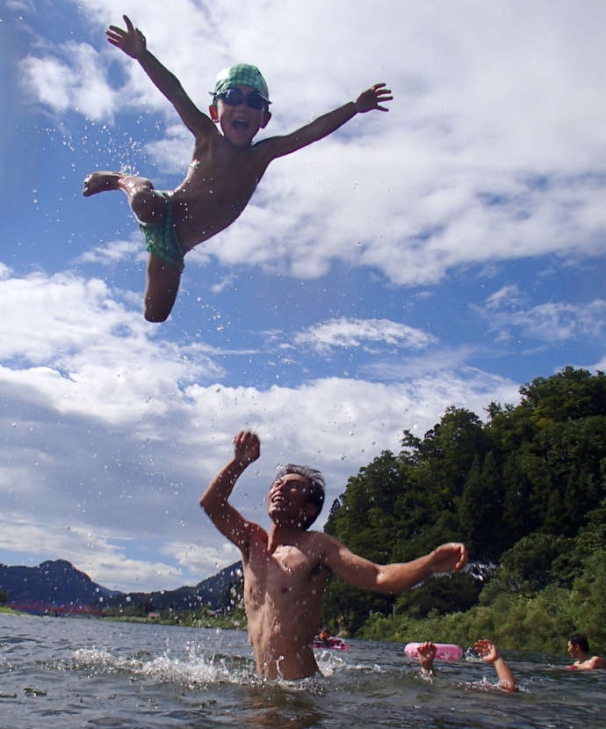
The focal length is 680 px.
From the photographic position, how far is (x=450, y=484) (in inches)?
2285

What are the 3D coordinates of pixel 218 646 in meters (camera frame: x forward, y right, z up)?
(17.39, -2.17, -7.23)

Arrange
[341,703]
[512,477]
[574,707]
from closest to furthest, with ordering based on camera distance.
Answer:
[341,703] → [574,707] → [512,477]

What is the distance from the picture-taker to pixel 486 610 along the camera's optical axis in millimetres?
31703

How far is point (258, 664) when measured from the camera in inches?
209

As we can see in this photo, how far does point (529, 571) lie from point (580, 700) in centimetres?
3753

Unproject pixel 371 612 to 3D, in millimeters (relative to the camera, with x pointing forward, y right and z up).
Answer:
(45656, 4640, -16669)

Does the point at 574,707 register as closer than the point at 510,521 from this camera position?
Yes

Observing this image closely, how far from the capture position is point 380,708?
15.4 feet

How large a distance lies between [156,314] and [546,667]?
12.4 meters

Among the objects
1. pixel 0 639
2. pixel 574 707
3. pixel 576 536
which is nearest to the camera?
pixel 574 707

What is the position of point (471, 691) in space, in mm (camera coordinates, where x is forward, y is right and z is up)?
(6012, 1491, -2895)

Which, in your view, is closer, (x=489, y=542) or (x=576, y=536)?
(x=576, y=536)

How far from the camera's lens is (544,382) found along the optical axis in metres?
61.1

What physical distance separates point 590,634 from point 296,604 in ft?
72.3

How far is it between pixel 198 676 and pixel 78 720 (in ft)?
7.48

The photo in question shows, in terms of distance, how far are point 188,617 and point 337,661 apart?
180ft

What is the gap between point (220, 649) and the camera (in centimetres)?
1491

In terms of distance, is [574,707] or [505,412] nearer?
[574,707]

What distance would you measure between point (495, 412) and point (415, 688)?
2347 inches

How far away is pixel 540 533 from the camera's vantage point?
45.4 meters

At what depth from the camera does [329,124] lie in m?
5.91

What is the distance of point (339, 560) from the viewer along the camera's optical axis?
16.9 ft
